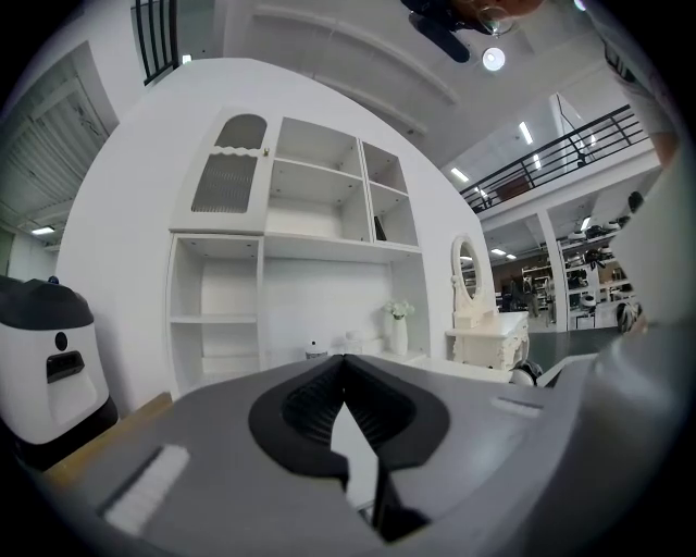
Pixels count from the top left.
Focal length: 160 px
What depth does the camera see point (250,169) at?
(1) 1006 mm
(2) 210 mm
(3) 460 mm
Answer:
(3) 460 mm
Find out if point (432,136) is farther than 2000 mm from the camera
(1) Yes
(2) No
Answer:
(1) Yes
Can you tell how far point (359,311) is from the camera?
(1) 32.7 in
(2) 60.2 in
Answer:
(1) 32.7 in
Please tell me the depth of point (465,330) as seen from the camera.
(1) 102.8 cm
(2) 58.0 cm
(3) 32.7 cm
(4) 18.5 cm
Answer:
(1) 102.8 cm
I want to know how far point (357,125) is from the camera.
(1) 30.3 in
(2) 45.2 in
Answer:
(2) 45.2 in
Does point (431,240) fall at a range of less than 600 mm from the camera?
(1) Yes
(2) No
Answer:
(2) No
